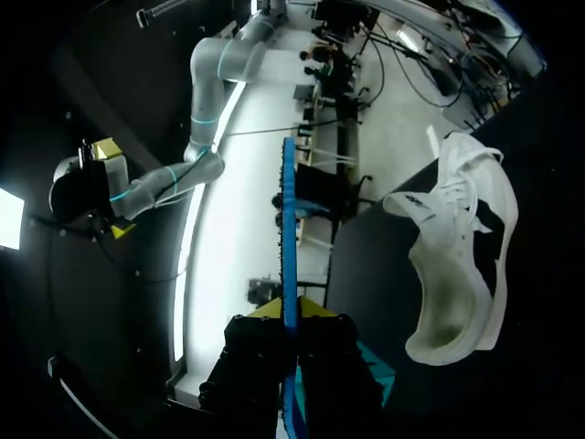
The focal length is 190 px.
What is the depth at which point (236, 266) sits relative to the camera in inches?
120.21

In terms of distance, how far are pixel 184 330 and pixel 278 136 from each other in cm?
417.9

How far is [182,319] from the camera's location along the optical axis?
2557mm

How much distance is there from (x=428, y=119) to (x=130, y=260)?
158.61 inches

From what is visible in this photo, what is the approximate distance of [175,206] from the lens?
2.992 metres

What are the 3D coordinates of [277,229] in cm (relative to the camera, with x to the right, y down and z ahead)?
(-25.7, 7.6, 321.0)

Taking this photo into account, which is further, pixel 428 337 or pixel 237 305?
pixel 237 305

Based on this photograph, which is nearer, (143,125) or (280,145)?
(143,125)

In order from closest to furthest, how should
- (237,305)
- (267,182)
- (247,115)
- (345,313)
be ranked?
1. (345,313)
2. (237,305)
3. (267,182)
4. (247,115)

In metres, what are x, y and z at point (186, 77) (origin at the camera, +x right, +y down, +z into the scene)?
(-2.083, -2.870, 2.499)

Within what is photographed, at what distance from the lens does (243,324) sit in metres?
0.080

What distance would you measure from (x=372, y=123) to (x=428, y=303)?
2773 millimetres

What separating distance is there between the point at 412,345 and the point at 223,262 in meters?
3.231

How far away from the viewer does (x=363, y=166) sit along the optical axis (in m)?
2.544

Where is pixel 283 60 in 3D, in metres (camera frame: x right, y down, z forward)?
(-0.221, -3.990, 3.450)

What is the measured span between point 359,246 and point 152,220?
3.386 m

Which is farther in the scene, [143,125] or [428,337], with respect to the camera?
[143,125]

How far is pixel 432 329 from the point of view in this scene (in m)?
0.143

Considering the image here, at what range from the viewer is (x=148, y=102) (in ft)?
6.077

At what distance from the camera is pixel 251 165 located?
11.180ft

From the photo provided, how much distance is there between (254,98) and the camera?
3.764 meters

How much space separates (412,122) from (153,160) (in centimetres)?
318.7

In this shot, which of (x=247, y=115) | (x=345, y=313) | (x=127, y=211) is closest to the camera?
(x=127, y=211)
